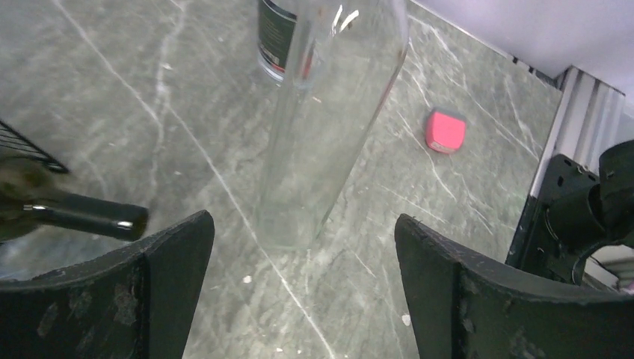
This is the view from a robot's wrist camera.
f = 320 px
Which of these two is farther away from the gripper's fingertips: the small pink block at [445, 125] or the dark bottle? small pink block
Up or down: where is the dark bottle in the image relative to the dark label? down
Which side of the gripper jaws is the dark label on in the image, right or left? left
gripper goes 0.1 metres forward, fingertips short of the dark label? yep
